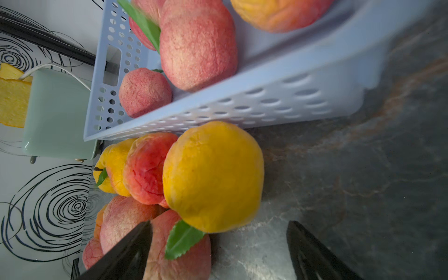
In the frame, the orange peach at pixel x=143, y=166 relative to the pale blue perforated basket at pixel x=279, y=94 is on the left.
Relative to the gripper, the leaf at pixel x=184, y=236 is on the left.
toward the pale blue perforated basket at pixel x=279, y=94, the camera-relative depth direction for the orange peach: closer
Sliding the orange peach over to the leaf would move it in the image in this vertical direction: down.
